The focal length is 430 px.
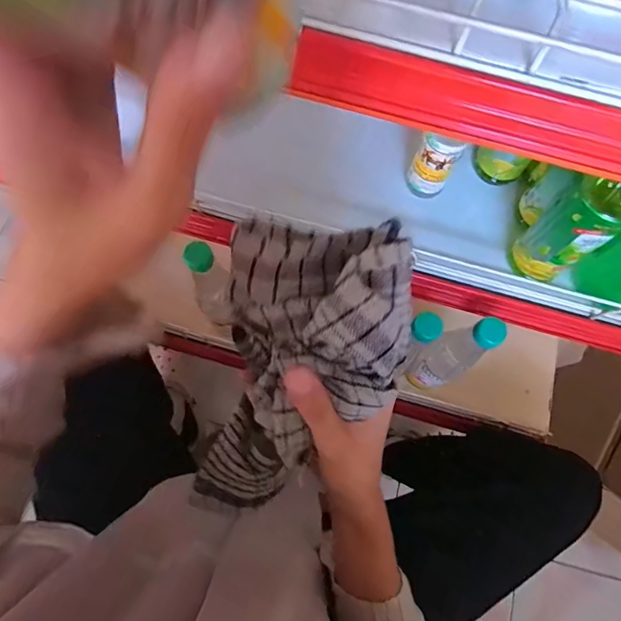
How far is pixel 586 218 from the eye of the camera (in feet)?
1.166

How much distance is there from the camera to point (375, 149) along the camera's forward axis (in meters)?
0.463

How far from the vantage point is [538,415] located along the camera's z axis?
671mm

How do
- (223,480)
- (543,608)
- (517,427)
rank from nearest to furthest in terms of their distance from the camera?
(223,480) → (517,427) → (543,608)

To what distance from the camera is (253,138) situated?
41.4 cm

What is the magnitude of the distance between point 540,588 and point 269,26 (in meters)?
1.352

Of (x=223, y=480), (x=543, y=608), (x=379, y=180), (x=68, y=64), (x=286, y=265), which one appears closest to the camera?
(x=68, y=64)

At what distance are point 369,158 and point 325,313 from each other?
31.8 cm

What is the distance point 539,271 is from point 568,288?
2.08 inches

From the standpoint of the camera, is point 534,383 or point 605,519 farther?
point 605,519

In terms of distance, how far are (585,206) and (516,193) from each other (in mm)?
155

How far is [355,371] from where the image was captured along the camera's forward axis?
0.723 ft

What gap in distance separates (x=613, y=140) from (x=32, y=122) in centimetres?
27.6

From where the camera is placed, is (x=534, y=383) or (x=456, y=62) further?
(x=534, y=383)

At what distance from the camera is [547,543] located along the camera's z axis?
1.635 ft

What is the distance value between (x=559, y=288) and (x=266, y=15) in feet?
1.444

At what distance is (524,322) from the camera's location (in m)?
0.489

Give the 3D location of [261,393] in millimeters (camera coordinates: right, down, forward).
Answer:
(-29, 49, 256)

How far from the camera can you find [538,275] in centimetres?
43.9

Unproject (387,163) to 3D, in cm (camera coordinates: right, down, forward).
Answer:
(8.5, -16.2, 47.2)

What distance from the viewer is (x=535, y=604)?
1059 millimetres

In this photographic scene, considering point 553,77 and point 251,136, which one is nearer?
point 553,77

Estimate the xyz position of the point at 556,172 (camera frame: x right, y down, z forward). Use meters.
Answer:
(0.241, -0.136, 0.421)
